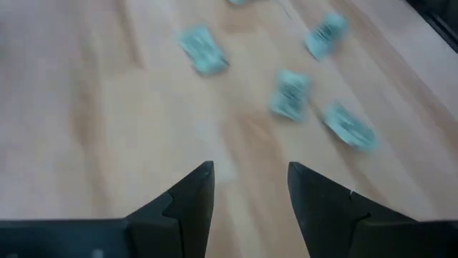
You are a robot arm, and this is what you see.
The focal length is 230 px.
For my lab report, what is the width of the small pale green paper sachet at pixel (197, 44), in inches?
roughly 1.2 in
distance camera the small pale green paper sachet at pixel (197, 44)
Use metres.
Depth: 0.229 m.
